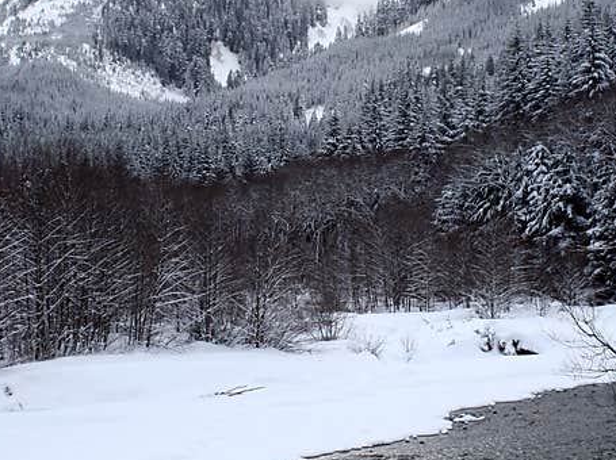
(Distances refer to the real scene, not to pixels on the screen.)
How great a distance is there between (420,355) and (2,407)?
63.8ft

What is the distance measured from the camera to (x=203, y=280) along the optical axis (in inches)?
1555

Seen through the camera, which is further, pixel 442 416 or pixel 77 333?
pixel 77 333

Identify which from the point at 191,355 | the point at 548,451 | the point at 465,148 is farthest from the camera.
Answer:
the point at 465,148

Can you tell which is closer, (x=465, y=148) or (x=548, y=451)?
(x=548, y=451)

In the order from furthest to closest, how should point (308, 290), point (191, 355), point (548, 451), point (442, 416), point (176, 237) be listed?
point (308, 290), point (176, 237), point (191, 355), point (442, 416), point (548, 451)

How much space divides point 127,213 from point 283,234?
19.7 metres

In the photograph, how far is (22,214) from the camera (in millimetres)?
36741

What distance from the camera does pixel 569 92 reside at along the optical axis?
6200 cm

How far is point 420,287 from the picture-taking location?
182 feet

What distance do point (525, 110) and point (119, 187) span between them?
132 feet

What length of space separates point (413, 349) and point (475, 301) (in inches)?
587

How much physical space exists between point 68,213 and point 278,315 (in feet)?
42.3

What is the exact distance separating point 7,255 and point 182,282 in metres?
9.18

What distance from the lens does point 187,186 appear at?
251 ft

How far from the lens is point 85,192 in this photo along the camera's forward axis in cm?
4315

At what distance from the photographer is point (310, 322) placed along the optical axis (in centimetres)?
4028

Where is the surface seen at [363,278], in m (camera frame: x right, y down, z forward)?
(5.11, 4.44, 61.30)

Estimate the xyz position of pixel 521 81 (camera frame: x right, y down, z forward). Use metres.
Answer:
(22.63, -15.63, 70.72)

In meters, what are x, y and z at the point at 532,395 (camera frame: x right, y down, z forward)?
(8.43, 6.22, 24.83)

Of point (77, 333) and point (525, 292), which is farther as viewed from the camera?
point (525, 292)

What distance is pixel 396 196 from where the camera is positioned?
241ft

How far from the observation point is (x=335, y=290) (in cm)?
5441
